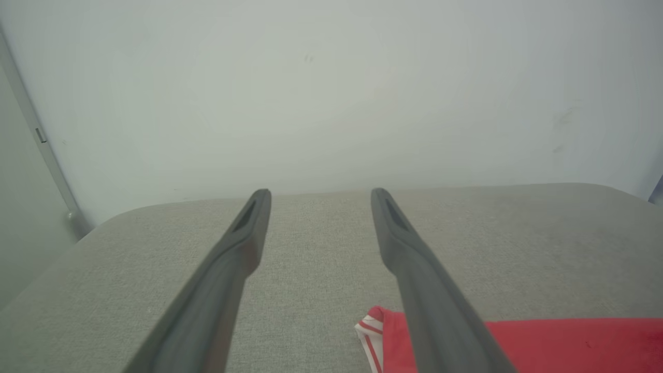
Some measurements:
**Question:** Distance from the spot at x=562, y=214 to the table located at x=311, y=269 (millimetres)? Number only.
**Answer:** 438

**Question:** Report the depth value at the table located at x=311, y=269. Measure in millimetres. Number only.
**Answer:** 311

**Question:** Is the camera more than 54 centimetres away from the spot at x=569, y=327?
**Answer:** No

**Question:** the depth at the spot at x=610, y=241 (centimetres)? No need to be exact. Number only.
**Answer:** 35

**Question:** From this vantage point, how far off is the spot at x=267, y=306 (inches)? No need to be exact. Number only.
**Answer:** 10

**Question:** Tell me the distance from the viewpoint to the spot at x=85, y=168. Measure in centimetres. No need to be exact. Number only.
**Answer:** 65

